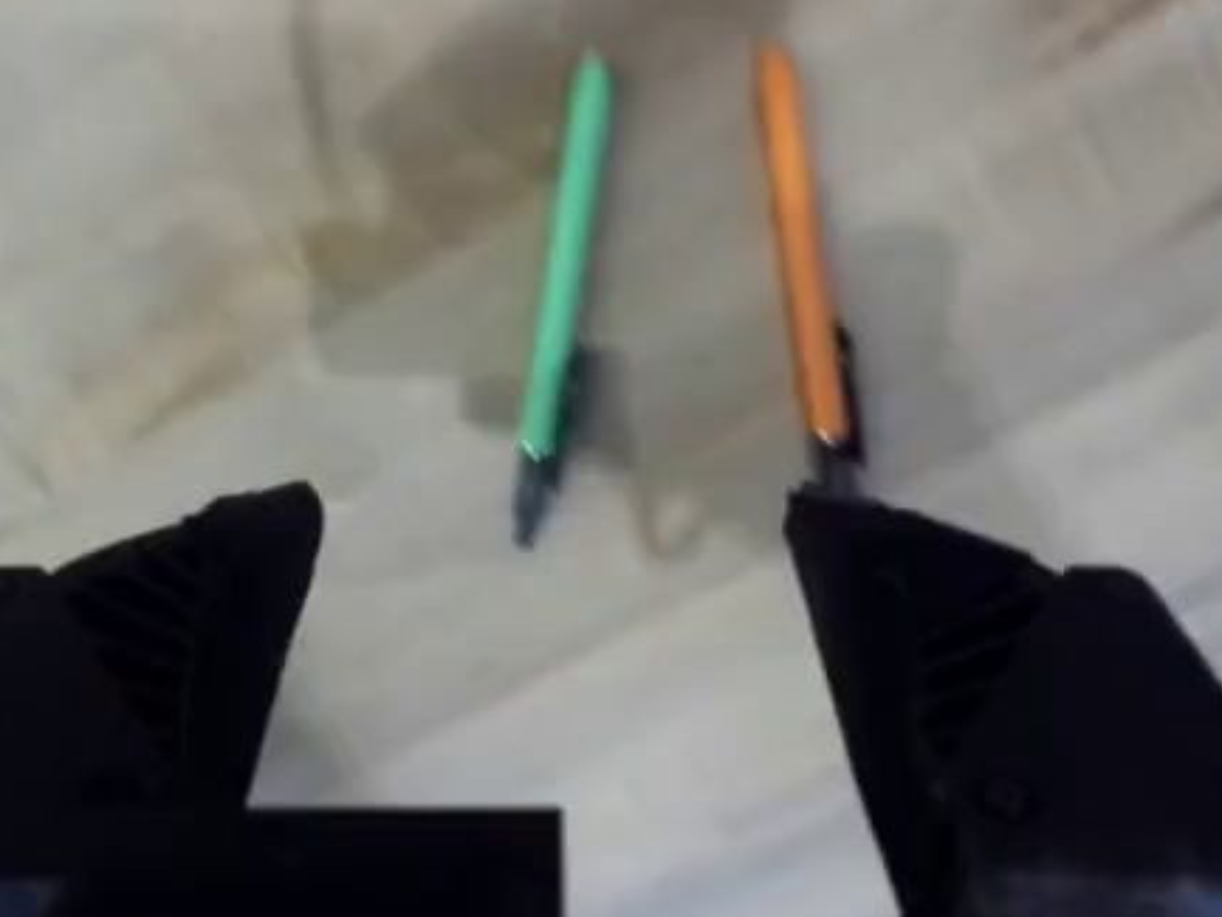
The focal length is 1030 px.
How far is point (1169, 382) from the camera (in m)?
0.317
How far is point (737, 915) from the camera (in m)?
0.385
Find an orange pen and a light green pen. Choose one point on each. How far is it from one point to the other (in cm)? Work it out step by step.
Orange pen: pixel (825, 385), depth: about 30.9 cm
Light green pen: pixel (554, 376), depth: about 30.9 cm
Difference across the image: about 8.1 cm
Depth difference = 30.9 - 30.9 = 0.0 cm
Total distance = sqrt(difference across the image^2 + depth difference^2) = sqrt(8.1^2 + 0.0^2) = 8.1 cm
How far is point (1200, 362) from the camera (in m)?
0.315
